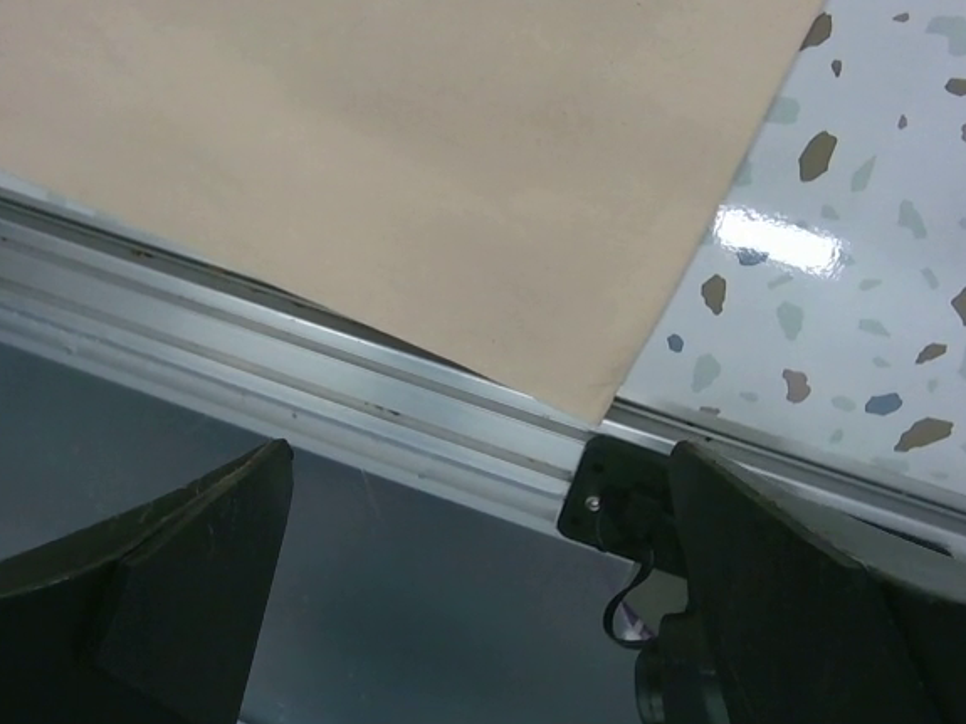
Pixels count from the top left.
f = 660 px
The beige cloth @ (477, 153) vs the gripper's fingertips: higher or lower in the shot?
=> Higher.
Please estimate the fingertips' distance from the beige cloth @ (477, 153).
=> Around 19.6 cm.
